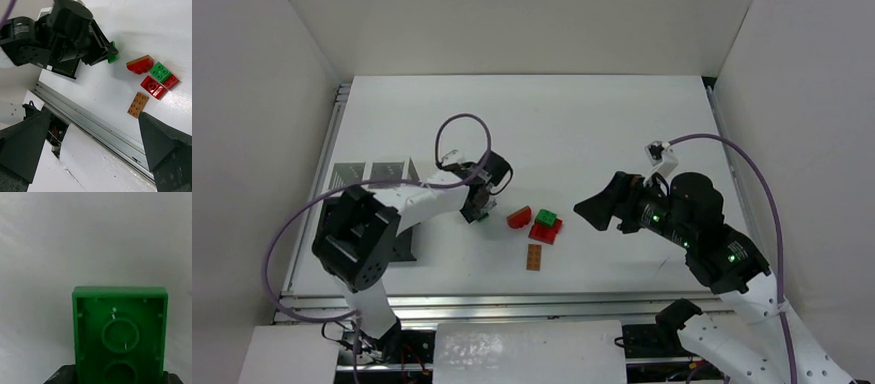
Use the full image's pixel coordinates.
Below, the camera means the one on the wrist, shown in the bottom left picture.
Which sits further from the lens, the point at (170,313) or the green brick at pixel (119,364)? The point at (170,313)
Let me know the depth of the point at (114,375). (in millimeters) 141 millimeters
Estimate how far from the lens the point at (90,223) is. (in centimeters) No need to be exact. 16 centimeters
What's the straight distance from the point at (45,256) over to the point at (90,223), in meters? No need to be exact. 0.02 meters
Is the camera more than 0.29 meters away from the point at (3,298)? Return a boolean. False
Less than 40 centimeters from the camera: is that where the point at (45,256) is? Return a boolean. True
